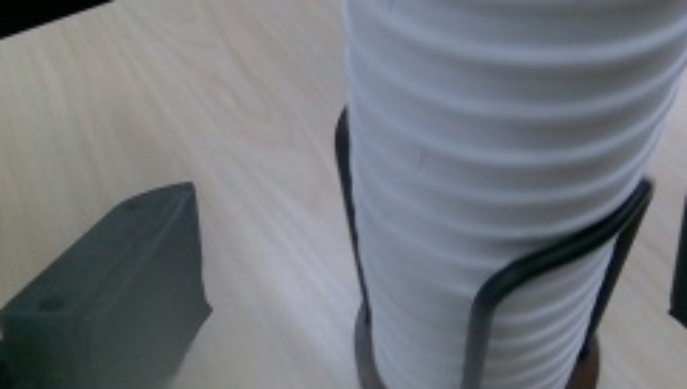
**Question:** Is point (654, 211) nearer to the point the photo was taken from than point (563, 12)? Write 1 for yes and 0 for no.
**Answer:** 0

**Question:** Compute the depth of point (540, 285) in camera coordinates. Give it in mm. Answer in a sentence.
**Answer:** Judging by eye, point (540, 285) is 172 mm from the camera.

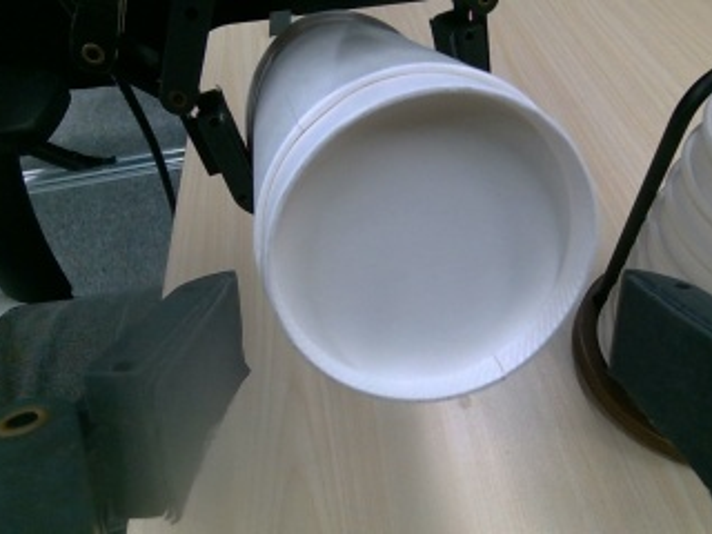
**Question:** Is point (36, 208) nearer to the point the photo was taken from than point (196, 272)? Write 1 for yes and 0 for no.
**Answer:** 0

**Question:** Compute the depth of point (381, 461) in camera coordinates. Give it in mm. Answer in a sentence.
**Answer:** Judging by eye, point (381, 461) is 213 mm from the camera.

